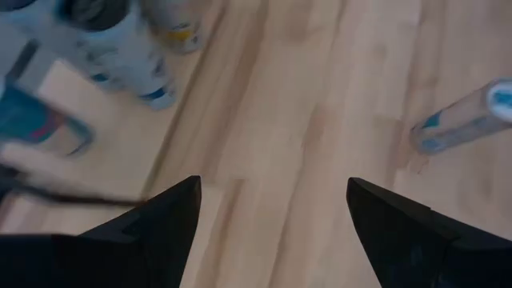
With respect to the gripper tips, the lateral displacement of the tall blue canned beverage located at (x=477, y=116) is 22.4 cm to the right.
With respect to the gripper tips, the lateral displacement of the can located at (x=120, y=46) is 13.0 cm to the left.
In the wrist camera image, the vertical offset of the can located at (x=120, y=46) from the gripper's pointing line is 6.1 cm up.
The gripper's remaining advance to be level with the can located at (x=120, y=46) is 14.2 cm.
